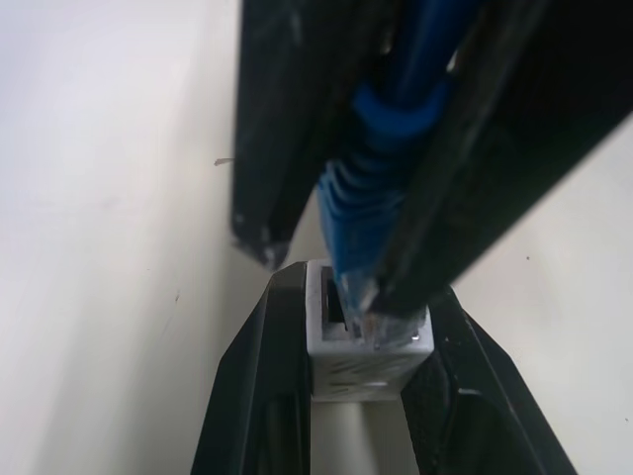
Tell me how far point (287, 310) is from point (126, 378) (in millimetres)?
50

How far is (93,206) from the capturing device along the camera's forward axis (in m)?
0.12

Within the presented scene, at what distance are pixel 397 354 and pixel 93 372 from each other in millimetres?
73

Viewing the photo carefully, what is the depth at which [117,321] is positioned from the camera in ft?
0.32

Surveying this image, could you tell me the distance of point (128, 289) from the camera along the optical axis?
103 mm

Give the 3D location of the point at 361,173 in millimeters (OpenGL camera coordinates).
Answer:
(6, 9, -52)

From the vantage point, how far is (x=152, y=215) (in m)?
0.12

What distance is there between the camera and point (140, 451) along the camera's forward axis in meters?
0.08

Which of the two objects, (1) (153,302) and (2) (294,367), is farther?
(1) (153,302)

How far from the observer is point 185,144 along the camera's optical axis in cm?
12.9

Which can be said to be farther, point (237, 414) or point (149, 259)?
point (149, 259)

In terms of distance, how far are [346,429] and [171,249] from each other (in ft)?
0.22

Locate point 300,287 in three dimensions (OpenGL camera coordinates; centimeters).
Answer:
(-0.3, -0.9, -7.5)

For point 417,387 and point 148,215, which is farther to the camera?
point 148,215

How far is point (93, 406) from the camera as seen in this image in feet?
0.29

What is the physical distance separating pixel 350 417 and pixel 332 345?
31 millimetres

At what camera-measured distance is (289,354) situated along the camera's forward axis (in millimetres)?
62

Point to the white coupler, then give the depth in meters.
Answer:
(369,350), 0.063 meters
